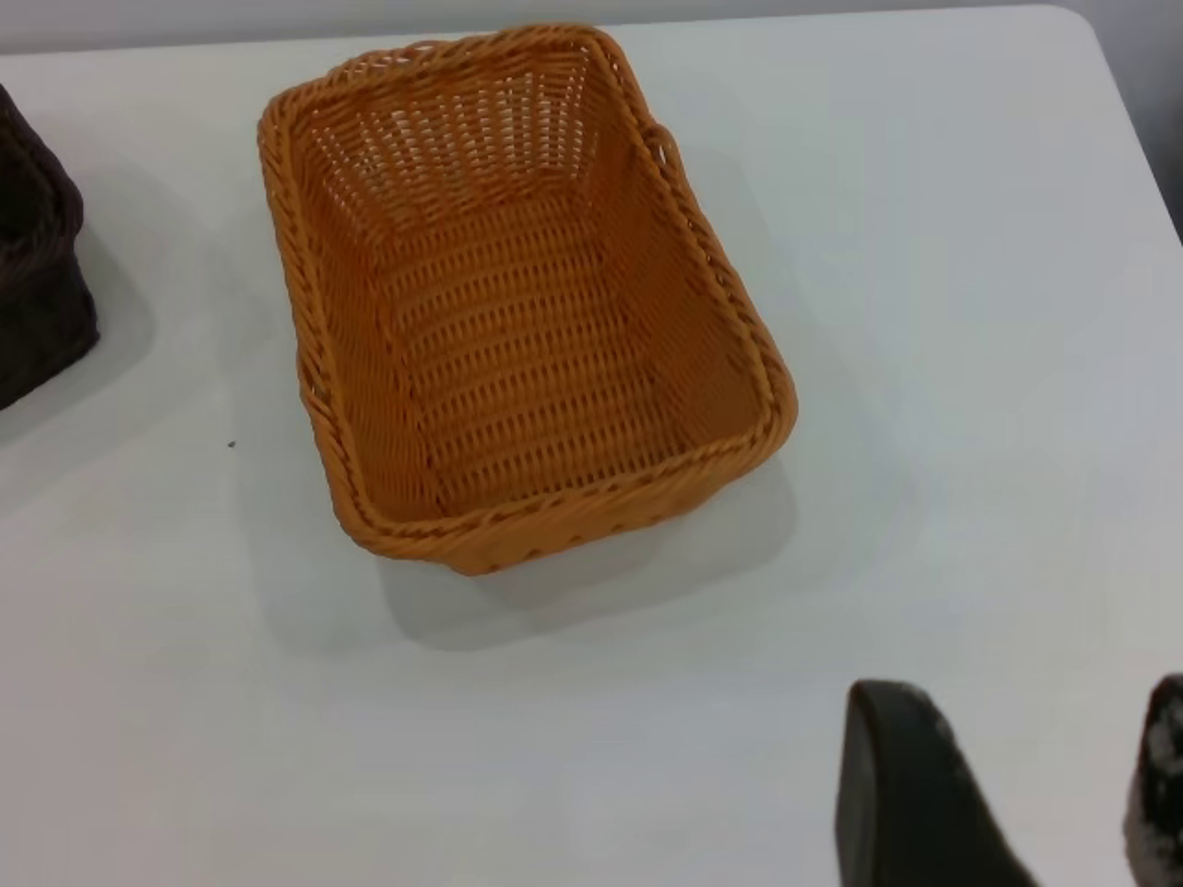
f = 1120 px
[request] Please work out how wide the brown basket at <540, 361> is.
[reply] Approx. 7.5 inches
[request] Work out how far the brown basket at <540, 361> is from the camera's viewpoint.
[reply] Approx. 22.8 inches
